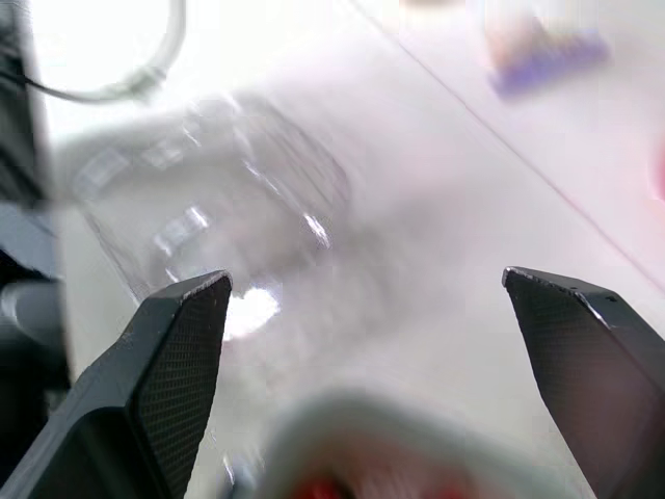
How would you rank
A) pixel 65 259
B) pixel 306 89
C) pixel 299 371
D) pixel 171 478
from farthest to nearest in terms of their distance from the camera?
pixel 306 89
pixel 65 259
pixel 299 371
pixel 171 478

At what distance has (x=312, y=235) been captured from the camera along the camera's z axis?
0.322 m

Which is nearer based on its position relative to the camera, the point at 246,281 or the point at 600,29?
the point at 246,281

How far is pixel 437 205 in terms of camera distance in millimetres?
329

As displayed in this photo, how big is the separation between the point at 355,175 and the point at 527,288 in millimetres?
268

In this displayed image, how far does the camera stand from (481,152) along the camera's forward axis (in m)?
0.356

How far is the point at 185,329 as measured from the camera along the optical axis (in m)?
0.073

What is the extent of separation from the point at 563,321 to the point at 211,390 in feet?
0.240

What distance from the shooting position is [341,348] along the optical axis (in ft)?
0.893

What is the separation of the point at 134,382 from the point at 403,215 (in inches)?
11.19

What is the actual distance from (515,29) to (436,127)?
0.139m

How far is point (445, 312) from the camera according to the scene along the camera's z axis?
279 millimetres

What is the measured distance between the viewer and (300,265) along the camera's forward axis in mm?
309

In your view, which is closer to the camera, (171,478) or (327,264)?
(171,478)

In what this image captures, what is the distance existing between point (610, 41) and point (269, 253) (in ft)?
1.358

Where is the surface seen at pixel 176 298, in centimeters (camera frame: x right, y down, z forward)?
(-2.9, 0.9, 7.4)

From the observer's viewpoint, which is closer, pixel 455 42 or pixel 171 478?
pixel 171 478

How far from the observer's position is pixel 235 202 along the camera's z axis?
1.138 ft

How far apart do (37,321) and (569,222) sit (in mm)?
516

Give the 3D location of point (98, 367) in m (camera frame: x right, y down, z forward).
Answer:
(-0.035, 0.017, 0.060)

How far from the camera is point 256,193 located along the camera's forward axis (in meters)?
0.349

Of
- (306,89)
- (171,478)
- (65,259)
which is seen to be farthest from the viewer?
(306,89)

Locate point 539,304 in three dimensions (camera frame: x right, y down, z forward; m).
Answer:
(0.045, 0.012, 0.089)
